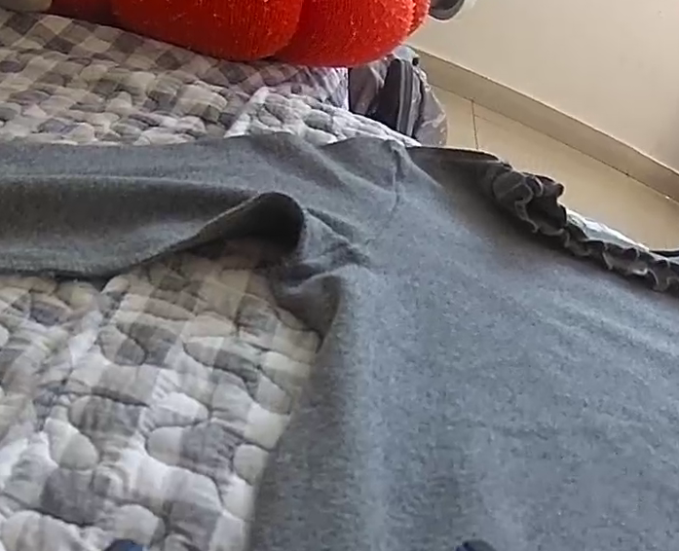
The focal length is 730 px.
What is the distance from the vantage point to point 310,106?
45.0 centimetres

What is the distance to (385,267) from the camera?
1.025ft

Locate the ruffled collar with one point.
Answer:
(598, 233)

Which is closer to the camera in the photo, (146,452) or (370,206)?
(146,452)

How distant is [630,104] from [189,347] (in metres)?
2.33

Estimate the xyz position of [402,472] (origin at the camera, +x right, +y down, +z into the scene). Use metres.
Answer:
(0.019, 0.058, 0.210)

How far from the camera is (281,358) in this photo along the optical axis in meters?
0.24

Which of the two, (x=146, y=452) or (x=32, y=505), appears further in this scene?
(x=146, y=452)

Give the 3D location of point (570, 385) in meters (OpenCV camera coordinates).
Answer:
(0.096, 0.043, 0.288)

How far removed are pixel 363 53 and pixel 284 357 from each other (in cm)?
37.1

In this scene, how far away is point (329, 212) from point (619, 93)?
2.19 m

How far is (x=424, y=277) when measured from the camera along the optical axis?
1.037 feet

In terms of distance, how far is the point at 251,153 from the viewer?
14.46 inches

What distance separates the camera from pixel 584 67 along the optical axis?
7.263 ft

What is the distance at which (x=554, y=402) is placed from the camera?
0.896 ft

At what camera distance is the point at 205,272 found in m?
0.27

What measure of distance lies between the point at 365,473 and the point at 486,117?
2.12 meters

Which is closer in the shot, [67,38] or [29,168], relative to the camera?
[29,168]

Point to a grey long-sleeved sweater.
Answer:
[550,378]
